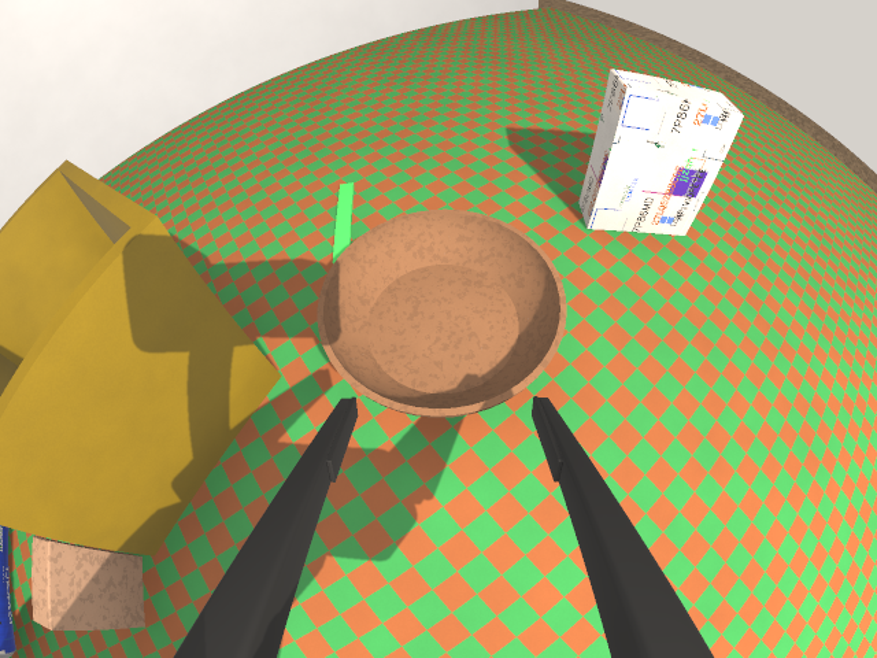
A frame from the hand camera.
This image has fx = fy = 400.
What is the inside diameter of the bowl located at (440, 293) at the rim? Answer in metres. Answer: 0.112 meters
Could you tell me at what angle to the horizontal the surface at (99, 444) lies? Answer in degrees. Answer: 90 deg
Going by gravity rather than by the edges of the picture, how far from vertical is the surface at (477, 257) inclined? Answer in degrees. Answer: 44 deg
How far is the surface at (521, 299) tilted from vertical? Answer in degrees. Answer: 46 deg
